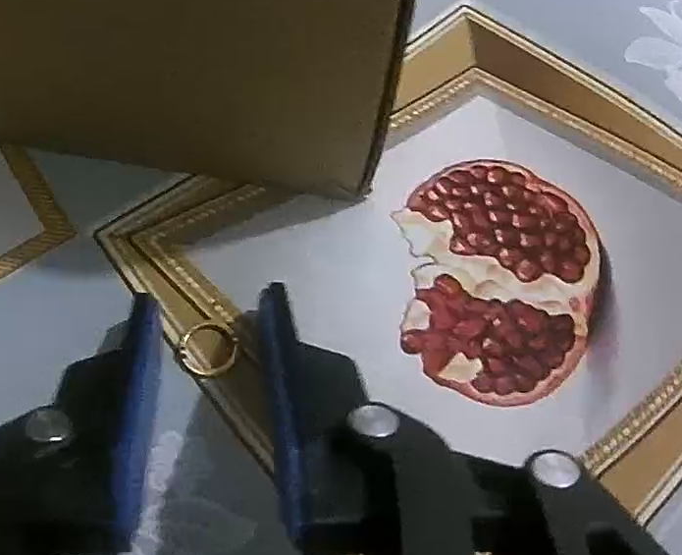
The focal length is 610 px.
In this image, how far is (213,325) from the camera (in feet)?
0.435

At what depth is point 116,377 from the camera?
9.2cm

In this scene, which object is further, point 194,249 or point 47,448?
point 194,249

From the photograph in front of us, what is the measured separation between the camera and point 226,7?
0.096 m

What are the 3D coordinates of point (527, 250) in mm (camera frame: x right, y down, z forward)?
(46, -5, 143)

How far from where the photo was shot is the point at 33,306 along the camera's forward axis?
0.422 feet

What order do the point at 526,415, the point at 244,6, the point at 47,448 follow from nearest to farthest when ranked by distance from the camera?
the point at 47,448 → the point at 244,6 → the point at 526,415

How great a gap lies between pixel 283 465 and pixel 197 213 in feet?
0.259

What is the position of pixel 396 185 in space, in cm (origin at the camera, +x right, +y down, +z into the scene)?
(1.4, -2.3, 15.3)

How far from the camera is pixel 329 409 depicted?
0.092 m

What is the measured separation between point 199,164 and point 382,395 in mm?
70

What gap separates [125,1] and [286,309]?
0.215 feet

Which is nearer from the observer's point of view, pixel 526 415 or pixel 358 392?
pixel 358 392

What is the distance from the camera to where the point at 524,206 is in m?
0.148

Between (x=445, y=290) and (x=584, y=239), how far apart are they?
0.126 ft

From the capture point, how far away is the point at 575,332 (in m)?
0.133

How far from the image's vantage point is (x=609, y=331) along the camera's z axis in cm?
13.2

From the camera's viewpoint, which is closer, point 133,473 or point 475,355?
point 133,473

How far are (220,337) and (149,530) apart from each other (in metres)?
0.045

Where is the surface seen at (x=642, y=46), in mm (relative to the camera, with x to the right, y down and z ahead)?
(99, -66, 165)

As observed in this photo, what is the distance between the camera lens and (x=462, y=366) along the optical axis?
0.132 metres

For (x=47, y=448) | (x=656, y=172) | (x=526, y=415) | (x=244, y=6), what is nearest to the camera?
(x=47, y=448)
